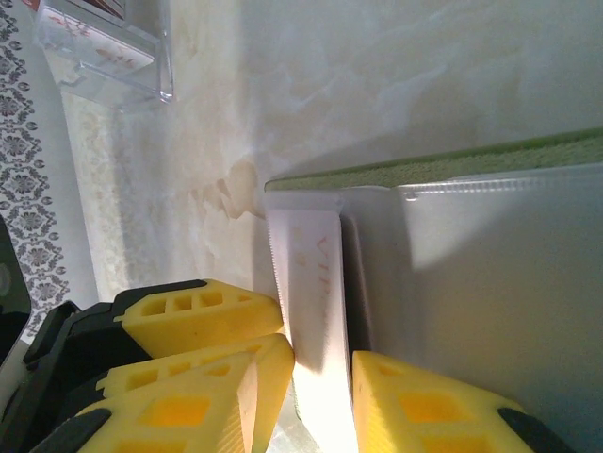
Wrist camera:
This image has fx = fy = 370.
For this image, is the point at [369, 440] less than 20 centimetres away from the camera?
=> yes
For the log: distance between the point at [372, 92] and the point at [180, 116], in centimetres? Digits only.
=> 14.4
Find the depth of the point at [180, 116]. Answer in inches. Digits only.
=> 8.4
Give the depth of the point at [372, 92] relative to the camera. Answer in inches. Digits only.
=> 4.1
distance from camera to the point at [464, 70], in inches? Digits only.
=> 3.3
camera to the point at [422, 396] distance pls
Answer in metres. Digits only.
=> 0.071
